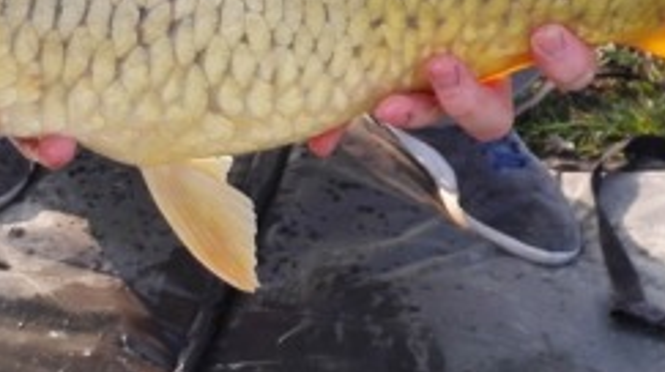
* **the sneaker at x=499, y=192 camera distance:** 1.3 m
